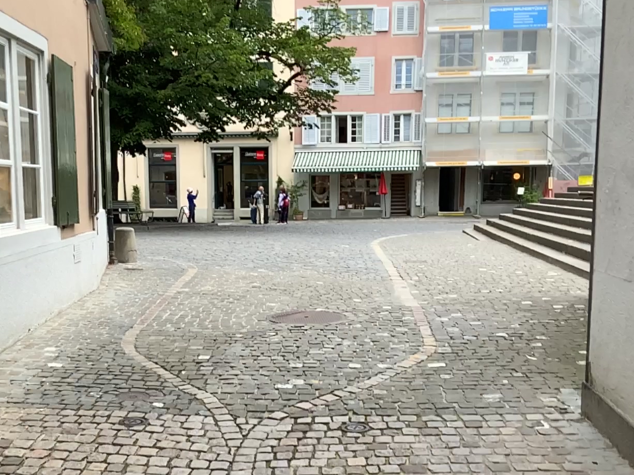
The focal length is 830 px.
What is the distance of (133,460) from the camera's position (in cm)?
387

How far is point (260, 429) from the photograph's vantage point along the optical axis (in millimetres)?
4412

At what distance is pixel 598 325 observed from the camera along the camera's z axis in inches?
162

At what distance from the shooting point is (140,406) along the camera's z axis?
4.72 metres

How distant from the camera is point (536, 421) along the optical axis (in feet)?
14.8

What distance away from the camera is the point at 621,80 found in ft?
13.1

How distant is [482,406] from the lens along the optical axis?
4791 mm

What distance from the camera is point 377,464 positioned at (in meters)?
3.89
